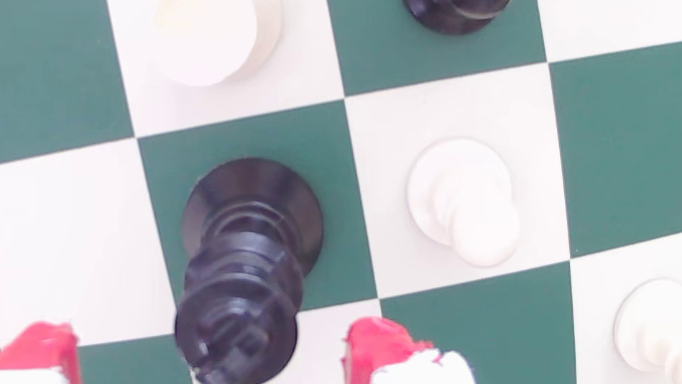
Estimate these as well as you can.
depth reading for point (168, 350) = 0.163m
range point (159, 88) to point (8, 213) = 0.038m
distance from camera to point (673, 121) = 0.157m
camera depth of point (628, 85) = 0.155m
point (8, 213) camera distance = 0.156m
